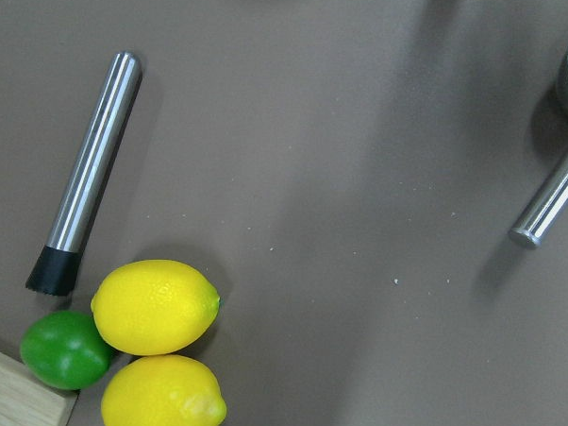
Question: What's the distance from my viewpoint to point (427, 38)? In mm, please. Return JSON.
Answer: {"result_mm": 346}

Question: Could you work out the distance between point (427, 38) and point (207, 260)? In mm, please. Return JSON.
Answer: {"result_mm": 249}

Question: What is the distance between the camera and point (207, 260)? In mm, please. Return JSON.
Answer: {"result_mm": 348}

